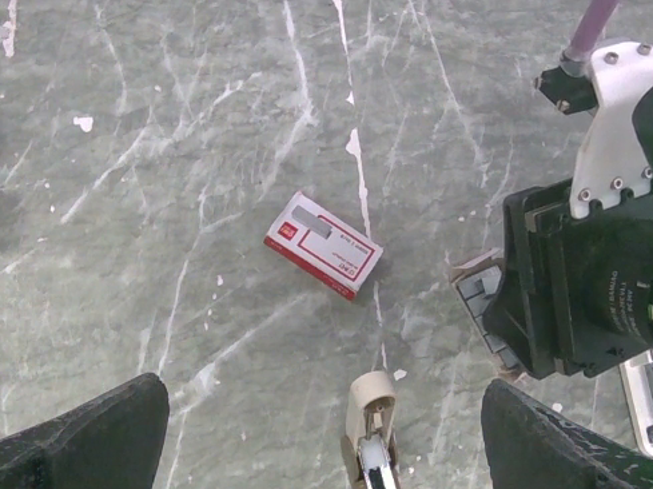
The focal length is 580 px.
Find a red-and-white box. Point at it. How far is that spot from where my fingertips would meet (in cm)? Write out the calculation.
Where the fingertips would meet: pixel (322, 389), depth ≈ 14.9 cm
Red-and-white box: pixel (310, 237), depth ≈ 36.7 cm
Ahead = object depth - fingertip depth = 36.7 - 14.9 = 21.8 cm
Right of the fingertips ≈ -1.6 cm
Down from the fingertips ≈ -7.1 cm
Distance = √(ahead² + right² + down²) = √(21.8² + (-1.6)² + (-7.1)²) = 23.0 cm
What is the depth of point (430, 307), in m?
0.39
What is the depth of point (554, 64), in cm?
45.9
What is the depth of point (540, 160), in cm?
43.5
